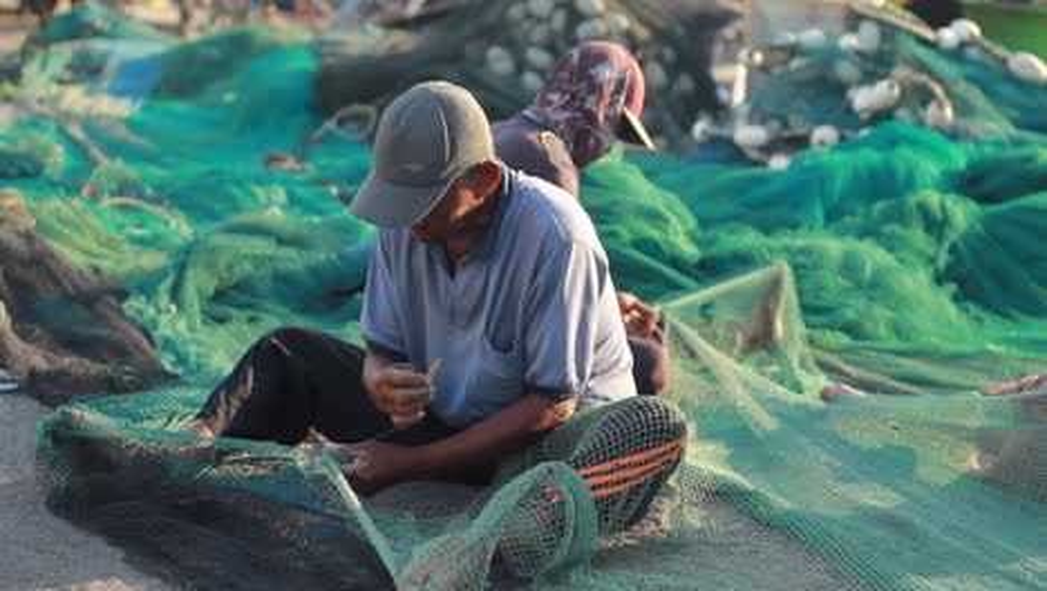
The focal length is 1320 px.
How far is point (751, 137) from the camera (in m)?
7.672
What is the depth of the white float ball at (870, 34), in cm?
773.4
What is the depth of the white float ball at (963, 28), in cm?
769.9
